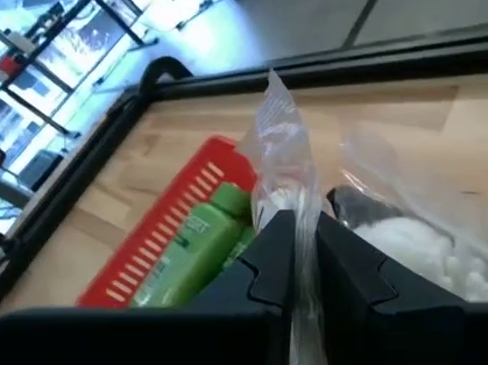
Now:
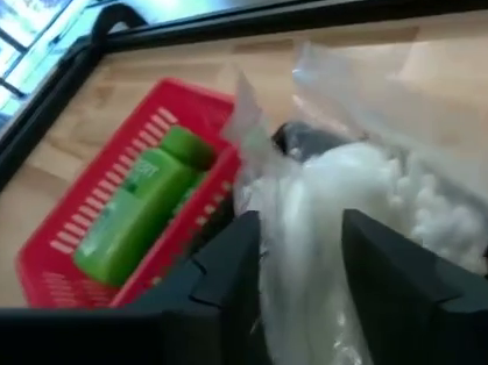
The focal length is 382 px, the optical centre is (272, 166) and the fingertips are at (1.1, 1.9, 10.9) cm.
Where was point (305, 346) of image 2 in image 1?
out of view
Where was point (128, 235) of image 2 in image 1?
[181, 288]
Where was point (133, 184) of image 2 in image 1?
[185, 239]
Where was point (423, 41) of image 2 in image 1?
[463, 100]
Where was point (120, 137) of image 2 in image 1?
[172, 191]
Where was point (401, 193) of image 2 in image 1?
[451, 274]
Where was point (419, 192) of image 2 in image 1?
[469, 275]
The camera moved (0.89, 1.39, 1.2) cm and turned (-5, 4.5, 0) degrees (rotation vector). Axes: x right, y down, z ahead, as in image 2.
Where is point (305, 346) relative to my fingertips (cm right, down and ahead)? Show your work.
Match in image 1: out of view, so can't triangulate
Estimated depth ≈ 9.3 cm
Right of the camera = (x - centre x) × depth / focal length = (305 - 272) × 9.3 / 382 = 0.8 cm
Down from the camera = (y - centre y) × depth / focal length = (346 - 166) × 9.3 / 382 = 4.4 cm
Offset = (right, down, depth) - fingertips = (0.8, 4.4, 9.3) - (1.1, 1.9, 10.9) = (-0.3, 2.5, -1.6) cm
If I closed now, would that point be between the fingertips? no
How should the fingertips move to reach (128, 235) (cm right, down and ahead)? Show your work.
Match in image 1: (181, 288)
Lens distortion: small
Corrected for the turn = (181, 288) rotated by (5, -4.5, 0) degrees = (151, 254)
Shift in x = 151 - 128 = 23 px
Pixels from centre = 151 - 272 = -121 px
Depth = (focal length × move right - pixels from centre × move ahead) / shift = (382 × 0.89 - (-121) × 1.2) / 23 = (339.98 - (-145.2)) / 23 = 485.18 / 23 = 21.1 cm
Right of the camera = (x - centre x) × depth / focal length = (128 - 272) × 21.1 / 382 = -8.0 cm
Down from the camera = (y - centre y) × depth / focal length = (235 - 166) × 21.1 / 382 = 3.8 cm
Offset = (right, down, depth) - fingertips = (-8.0, 3.8, 21.1) - (1.1, 1.9, 10.9) = (-9.1, 1.9, 10.2) cm
If I closed now, would that point be between the fingertips? no
